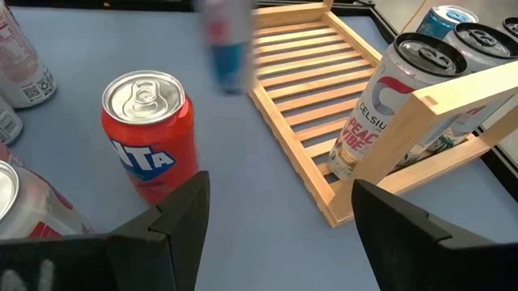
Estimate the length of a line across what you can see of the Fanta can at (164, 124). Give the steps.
Actual size ~ 6.2 cm
Endpoints: (116, 151), (193, 109)
Apparent size = sqrt((193 - 116)**2 + (151 - 109)**2) = 88 px
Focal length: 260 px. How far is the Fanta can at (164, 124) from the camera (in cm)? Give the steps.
Distance from the camera = focal length * actual size / apparent size = 260 * 6.2 / 88 = 18.3 cm
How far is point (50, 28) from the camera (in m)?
0.415
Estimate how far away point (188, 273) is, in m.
0.070
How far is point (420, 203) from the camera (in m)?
0.303
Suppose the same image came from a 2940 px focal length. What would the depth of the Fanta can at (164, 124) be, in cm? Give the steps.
Distance from the camera = focal length * actual size / apparent size = 2940 * 6.2 / 88 = 207.1 cm
